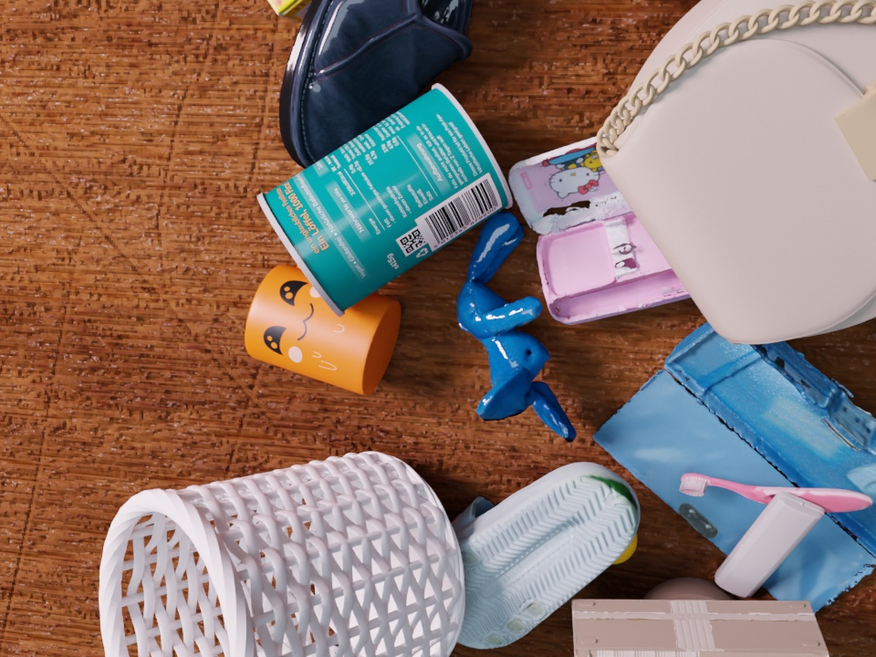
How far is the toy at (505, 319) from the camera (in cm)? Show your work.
Edges: (505, 211), (565, 439)
Physical size ≈ 17.4 cm
Size in pixels = sqrt((565 - 505)^2 + (439 - 211)^2) = 236 px
Focal length ≈ 840 px
Distance from the camera = focal length * physical size / size in pixels = 840 * 17.4 / 236 = 61.9 cm
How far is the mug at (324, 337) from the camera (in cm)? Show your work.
Edges: (251, 305), (393, 351)
Physical size ≈ 11.7 cm
Size in pixels = sqrt((393 - 251)^2 + (351 - 305)^2) = 149 px
Distance from the camera = focal length * physical size / size in pixels = 840 * 11.7 / 149 = 66.0 cm
